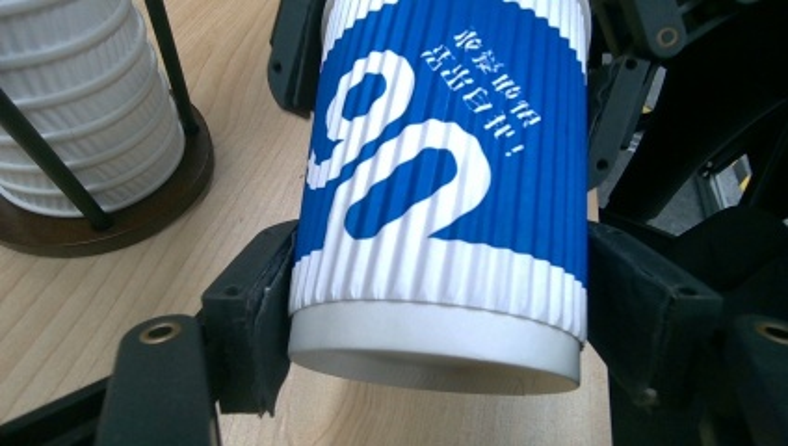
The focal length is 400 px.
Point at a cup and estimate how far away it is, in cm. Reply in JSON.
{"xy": [446, 186], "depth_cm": 6.4}
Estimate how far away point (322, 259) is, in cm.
6.8
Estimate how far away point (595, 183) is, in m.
0.110
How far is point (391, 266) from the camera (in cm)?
6.2
